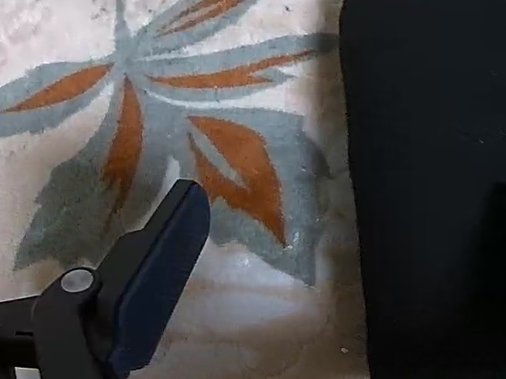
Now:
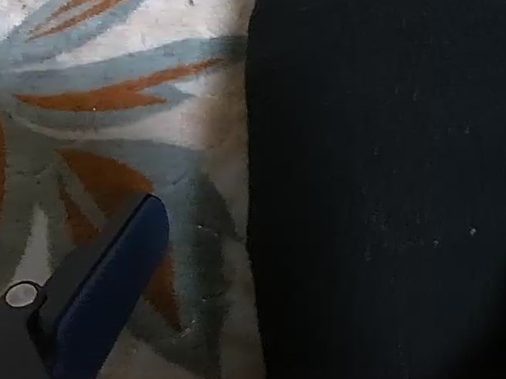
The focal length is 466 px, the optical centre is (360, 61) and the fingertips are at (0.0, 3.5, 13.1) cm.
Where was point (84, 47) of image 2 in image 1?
[204, 42]
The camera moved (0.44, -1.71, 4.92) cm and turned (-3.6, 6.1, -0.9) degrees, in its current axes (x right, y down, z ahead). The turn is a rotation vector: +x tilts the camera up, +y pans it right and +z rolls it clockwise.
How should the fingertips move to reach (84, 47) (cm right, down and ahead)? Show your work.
In image 1: (204, 42)
Lens distortion: too large to triangulate
Estimated depth ≈ 13.5 cm
Right of the camera ≈ -9.1 cm
Down from the camera ≈ -0.4 cm
From the fingertips = (right, down, depth) - fingertips = (-9.1, -0.4, 13.5) - (0.0, 3.5, 13.1) = (-9.1, -3.9, 0.4) cm
Between the fingers? no
